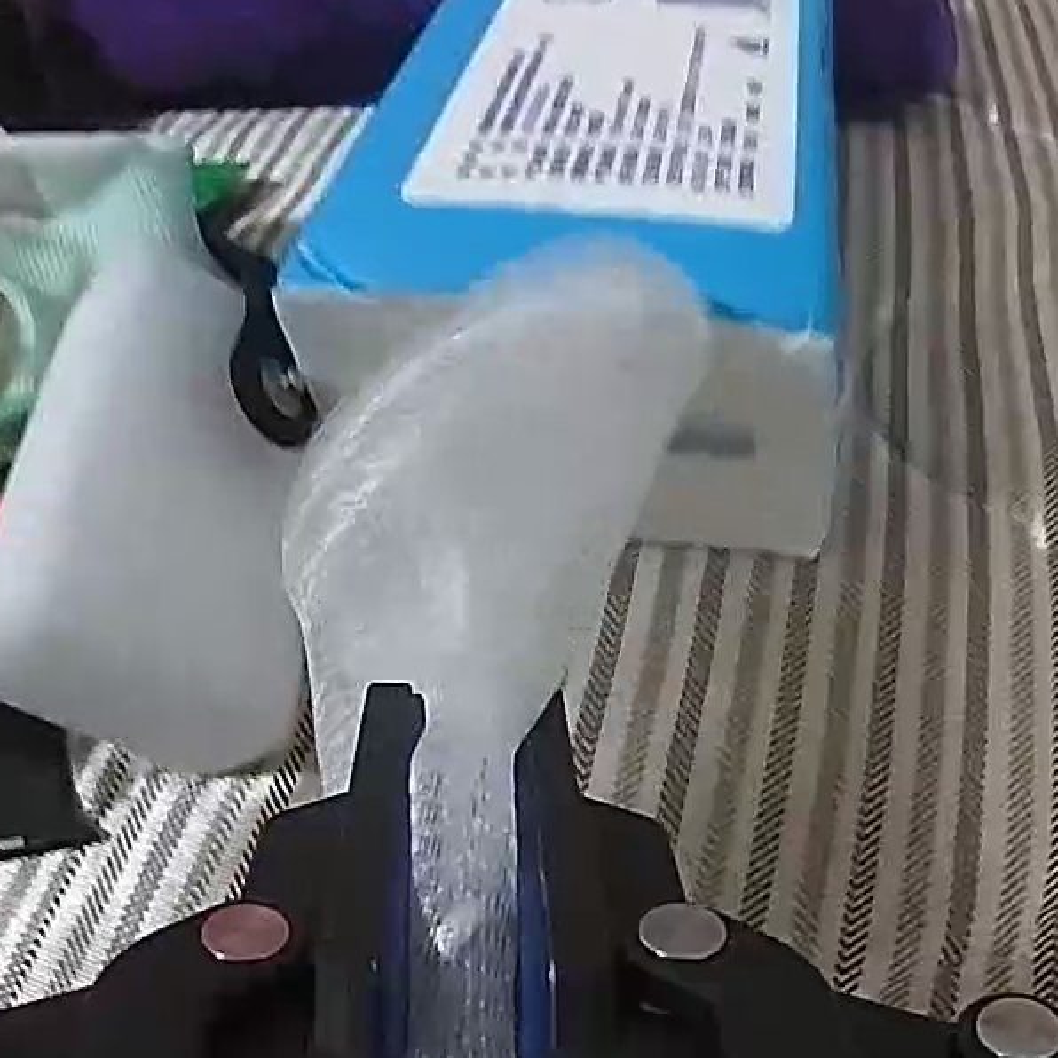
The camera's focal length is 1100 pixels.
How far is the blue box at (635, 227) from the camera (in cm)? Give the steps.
Physical size ≈ 8.6 cm
Edges: (311, 213), (836, 237)
Apparent size = √((836 - 311)² + (237 - 213)²) = 526 px
Depth = focal length · physical size / apparent size = 1100 · 8.6 / 526 = 18.0 cm
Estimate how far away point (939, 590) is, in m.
0.181
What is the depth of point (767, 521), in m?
0.182
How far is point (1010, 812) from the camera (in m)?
0.151
